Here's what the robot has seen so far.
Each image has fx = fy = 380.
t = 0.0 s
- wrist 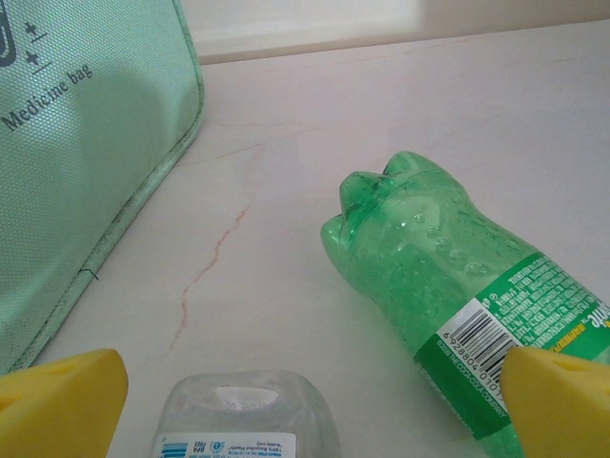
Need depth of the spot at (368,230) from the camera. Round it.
Its depth is about 14 cm.
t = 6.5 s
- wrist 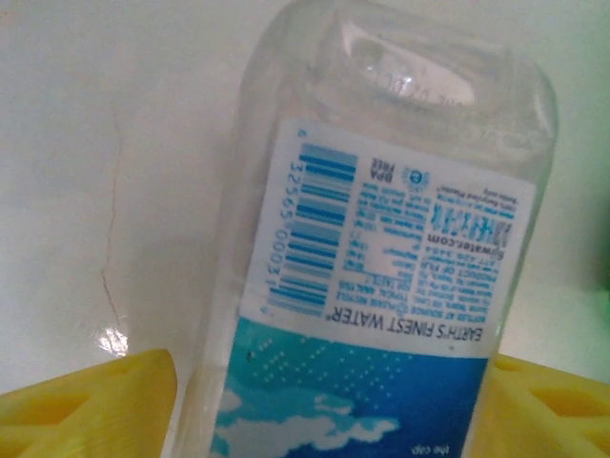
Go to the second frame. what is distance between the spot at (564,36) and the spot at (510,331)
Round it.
I'd say 8 cm.
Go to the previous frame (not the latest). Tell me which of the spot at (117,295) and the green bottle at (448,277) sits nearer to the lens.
the green bottle at (448,277)
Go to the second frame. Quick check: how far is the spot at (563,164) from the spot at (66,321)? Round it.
Best guess: 14 cm.
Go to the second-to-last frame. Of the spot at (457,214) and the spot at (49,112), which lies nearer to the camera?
The spot at (457,214) is closest.
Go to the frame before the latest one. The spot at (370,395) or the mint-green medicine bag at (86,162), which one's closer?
That's the spot at (370,395).
